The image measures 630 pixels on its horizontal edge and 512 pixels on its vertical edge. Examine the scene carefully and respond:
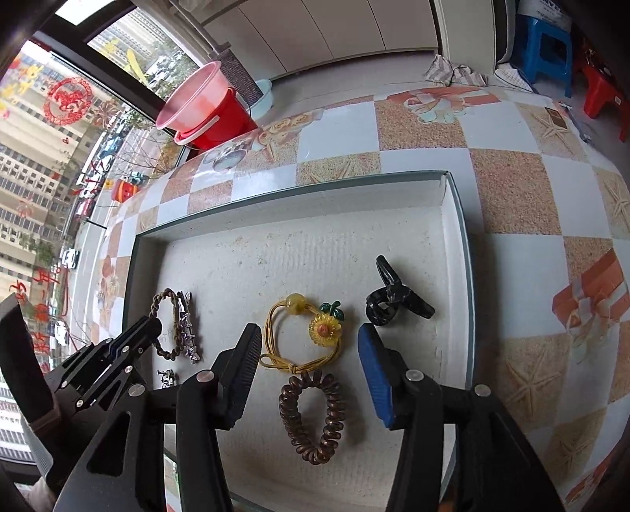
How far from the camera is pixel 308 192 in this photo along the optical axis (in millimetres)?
136

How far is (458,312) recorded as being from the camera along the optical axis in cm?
10.4

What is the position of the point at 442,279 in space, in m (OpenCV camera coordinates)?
(0.075, 0.006, 0.122)

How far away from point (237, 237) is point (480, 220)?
0.581 feet

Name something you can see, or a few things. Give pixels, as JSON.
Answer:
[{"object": "yellow elastic hair tie", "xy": [302, 339]}, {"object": "coiled brown spiral hair tie", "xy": [312, 418]}]

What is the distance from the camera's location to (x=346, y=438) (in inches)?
4.71

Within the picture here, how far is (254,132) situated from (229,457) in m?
0.31

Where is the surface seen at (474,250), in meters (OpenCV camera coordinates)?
(0.098, -0.011, 0.118)

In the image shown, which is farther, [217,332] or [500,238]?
[217,332]

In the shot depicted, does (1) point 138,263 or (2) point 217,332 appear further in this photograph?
(1) point 138,263

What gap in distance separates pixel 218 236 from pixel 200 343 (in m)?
0.09

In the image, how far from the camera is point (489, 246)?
114mm

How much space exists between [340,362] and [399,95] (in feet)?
0.70

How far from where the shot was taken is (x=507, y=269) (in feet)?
0.35

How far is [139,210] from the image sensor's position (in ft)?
0.95

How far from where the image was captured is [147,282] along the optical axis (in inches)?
8.90

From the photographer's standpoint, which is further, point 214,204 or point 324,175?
point 214,204

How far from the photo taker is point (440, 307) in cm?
11.9
